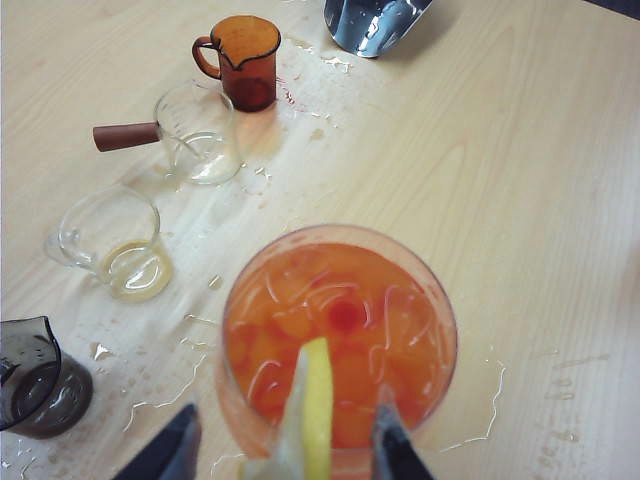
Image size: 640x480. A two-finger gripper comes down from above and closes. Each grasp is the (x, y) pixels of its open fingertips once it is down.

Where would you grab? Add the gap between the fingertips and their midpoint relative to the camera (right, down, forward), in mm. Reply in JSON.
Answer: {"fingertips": [[99, 169], [182, 141]], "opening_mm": 68, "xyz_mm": [-153, -71, 375]}

